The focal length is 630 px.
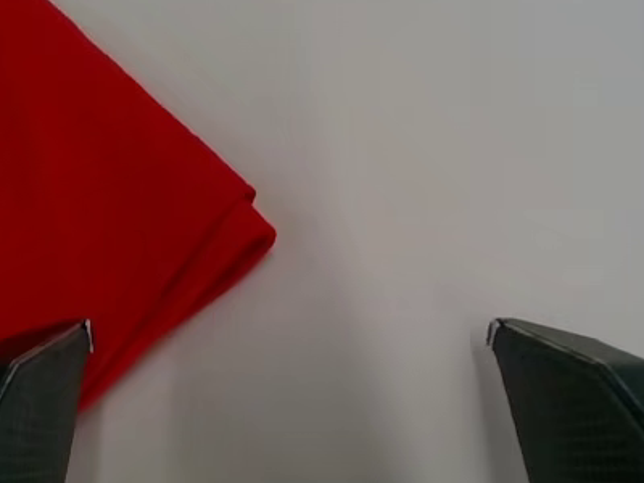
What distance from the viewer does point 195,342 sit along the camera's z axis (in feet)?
0.36

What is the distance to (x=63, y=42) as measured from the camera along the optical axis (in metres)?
0.13

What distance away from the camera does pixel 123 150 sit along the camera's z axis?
4.69 inches

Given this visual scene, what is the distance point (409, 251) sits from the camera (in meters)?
0.12

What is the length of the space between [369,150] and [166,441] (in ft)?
0.22

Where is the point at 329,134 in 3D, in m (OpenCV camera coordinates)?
(0.001, -0.022, 0.130)

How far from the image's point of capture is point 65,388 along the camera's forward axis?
0.281 feet

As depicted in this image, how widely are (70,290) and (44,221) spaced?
0.049ft

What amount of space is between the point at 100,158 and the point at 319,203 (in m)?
0.04

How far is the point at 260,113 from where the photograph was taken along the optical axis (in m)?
0.13

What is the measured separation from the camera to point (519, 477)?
0.10m

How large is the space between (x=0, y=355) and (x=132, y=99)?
7.0 centimetres

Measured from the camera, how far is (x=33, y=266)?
0.11 meters

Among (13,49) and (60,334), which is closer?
(60,334)

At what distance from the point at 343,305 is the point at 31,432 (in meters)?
0.06

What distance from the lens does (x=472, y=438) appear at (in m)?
0.10

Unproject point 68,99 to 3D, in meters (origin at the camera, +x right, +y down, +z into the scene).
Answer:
(-0.051, -0.029, 0.124)

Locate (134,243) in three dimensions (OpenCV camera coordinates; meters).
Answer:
(-0.035, 0.000, 0.114)
